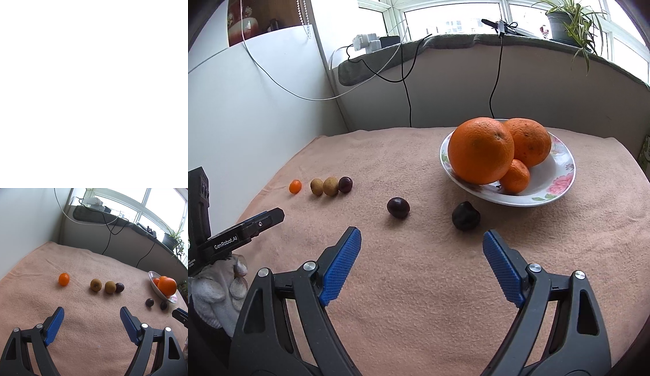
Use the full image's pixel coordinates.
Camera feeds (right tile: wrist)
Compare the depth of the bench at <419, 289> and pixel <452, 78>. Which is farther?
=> pixel <452, 78>
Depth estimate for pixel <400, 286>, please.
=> ~13.3 cm
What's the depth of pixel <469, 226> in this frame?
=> ~15.8 cm
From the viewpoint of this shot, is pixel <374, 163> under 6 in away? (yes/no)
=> no
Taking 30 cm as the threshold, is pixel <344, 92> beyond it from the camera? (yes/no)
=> yes
